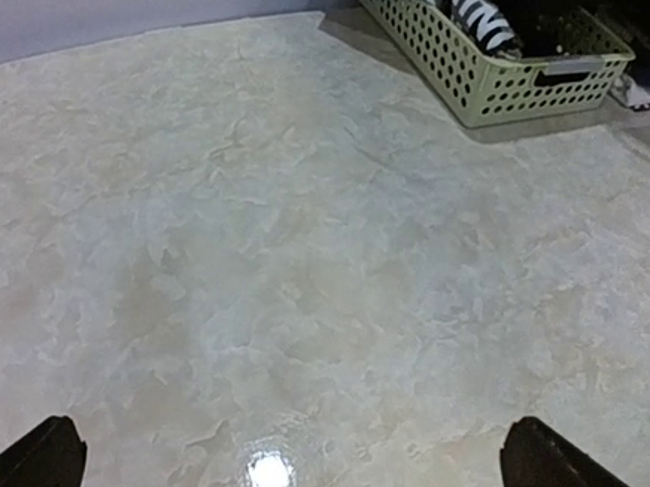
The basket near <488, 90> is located 38.6 centimetres from the end effector's fingertips.
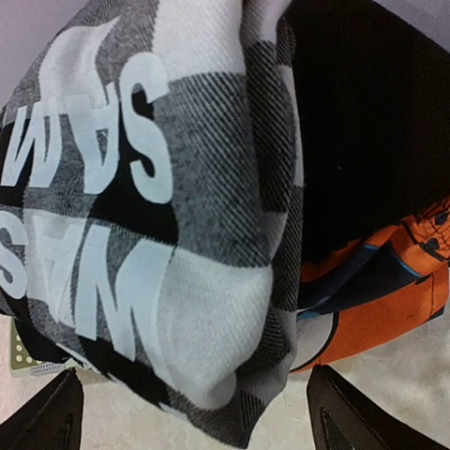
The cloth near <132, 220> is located 5.7 centimetres from the end effector's fingertips.
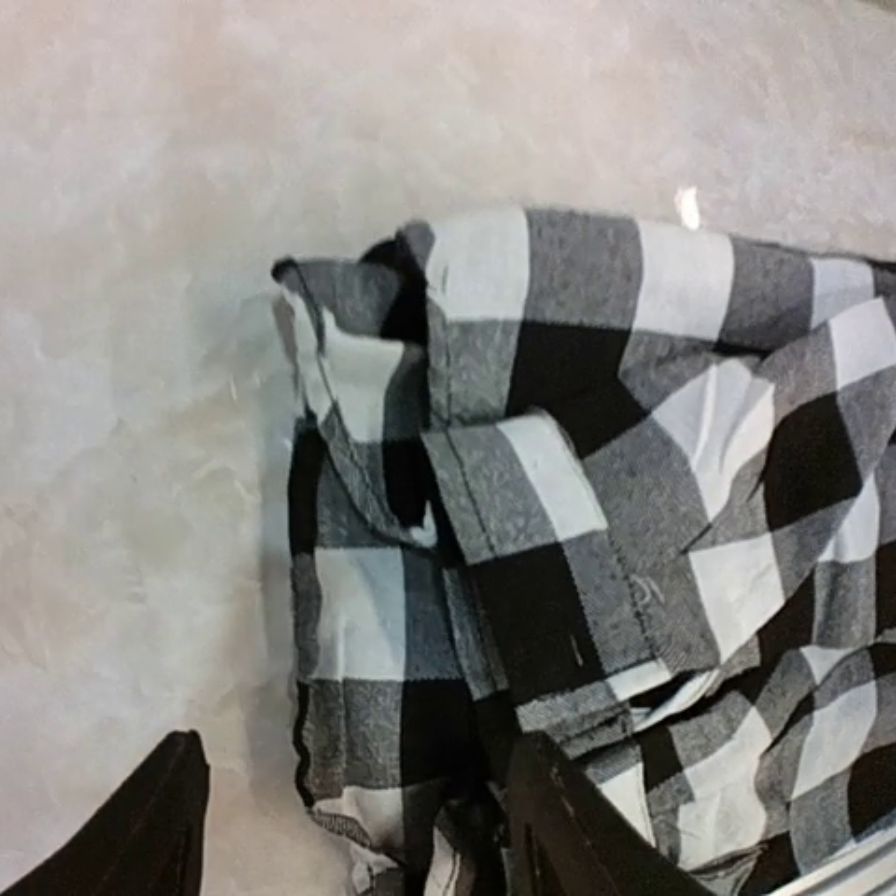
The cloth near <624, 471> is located 11.9 centimetres from the end effector's fingertips.
